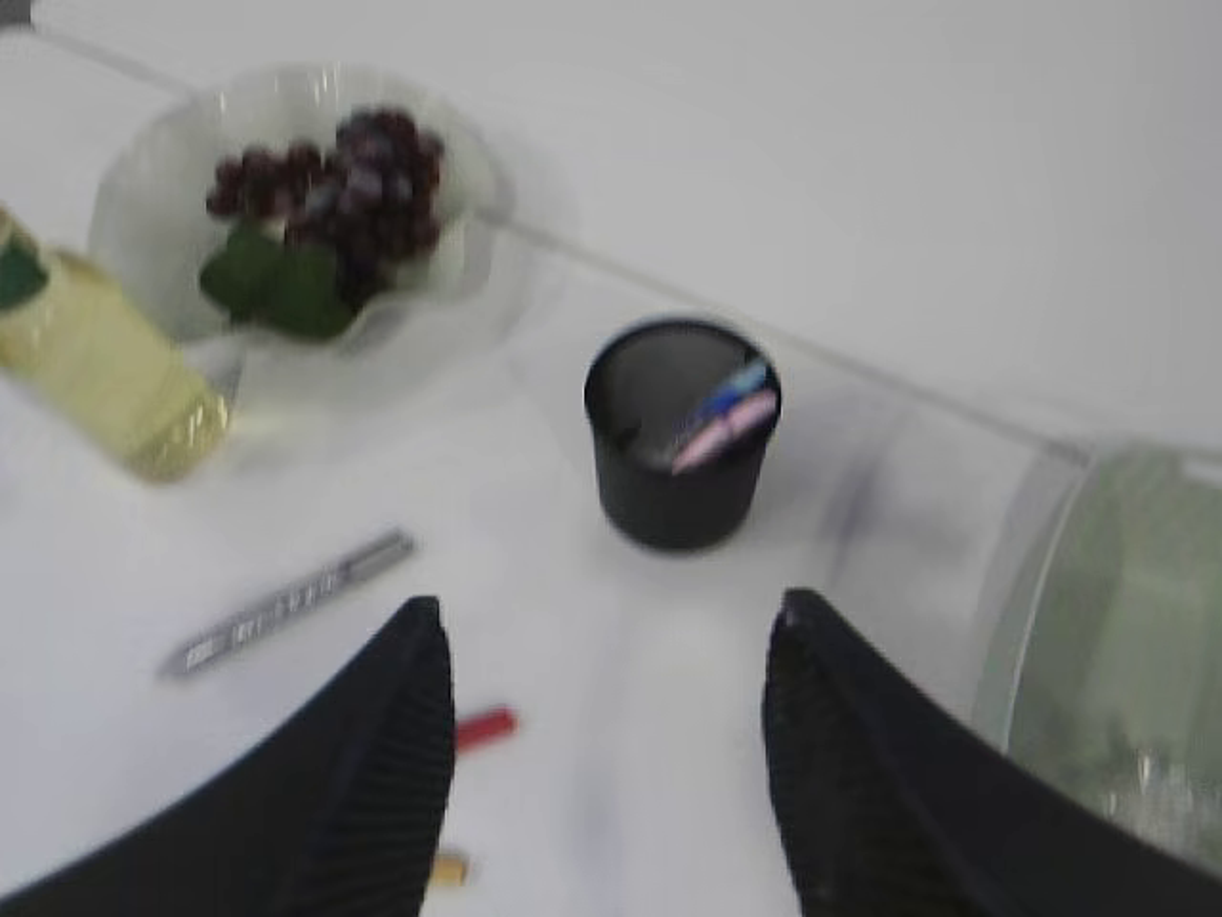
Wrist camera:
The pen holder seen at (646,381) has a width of 72 millimetres.
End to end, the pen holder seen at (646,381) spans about 110 millimetres.
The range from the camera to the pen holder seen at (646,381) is 443 millimetres.
